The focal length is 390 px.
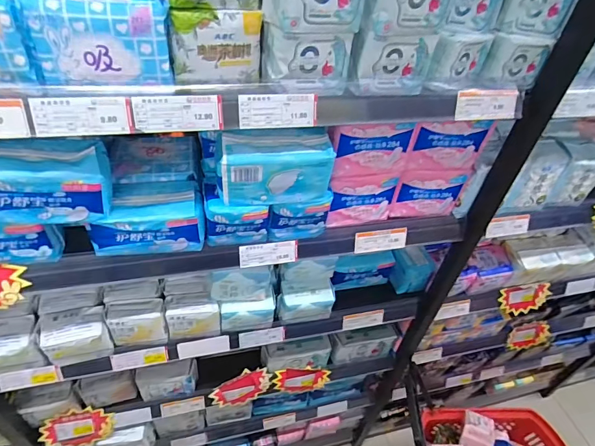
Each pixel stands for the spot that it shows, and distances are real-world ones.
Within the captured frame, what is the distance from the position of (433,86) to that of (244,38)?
26.2 centimetres

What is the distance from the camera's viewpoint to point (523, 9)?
0.532 m

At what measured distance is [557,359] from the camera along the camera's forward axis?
60.20 inches

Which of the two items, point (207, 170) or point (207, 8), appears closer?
point (207, 8)

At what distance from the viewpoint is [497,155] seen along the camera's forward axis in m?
0.656

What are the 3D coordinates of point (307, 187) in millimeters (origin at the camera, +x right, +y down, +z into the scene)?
(14, -51, 564)

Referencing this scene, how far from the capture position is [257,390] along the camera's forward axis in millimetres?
975

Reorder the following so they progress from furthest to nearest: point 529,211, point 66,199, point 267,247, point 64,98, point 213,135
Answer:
point 529,211
point 267,247
point 213,135
point 66,199
point 64,98

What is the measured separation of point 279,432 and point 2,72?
1.279m

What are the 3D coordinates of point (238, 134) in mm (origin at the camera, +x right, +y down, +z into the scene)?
(-80, -121, 532)

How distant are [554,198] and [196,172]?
2.310 ft

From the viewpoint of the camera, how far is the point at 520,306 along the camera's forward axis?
101.1 cm

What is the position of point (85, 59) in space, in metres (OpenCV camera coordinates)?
(-0.216, -0.167, 0.398)

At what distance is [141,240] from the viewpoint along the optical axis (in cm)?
58.0

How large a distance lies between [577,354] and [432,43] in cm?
162.9

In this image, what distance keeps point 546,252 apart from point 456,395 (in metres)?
0.828

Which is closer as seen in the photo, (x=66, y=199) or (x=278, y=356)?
(x=66, y=199)

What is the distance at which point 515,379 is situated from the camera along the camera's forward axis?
1646mm

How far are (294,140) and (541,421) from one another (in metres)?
1.410

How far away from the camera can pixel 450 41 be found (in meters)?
0.502

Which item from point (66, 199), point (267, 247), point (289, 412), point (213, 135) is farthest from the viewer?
point (289, 412)

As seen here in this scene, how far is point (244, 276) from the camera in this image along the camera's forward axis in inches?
27.46

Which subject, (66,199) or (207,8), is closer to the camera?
(207,8)
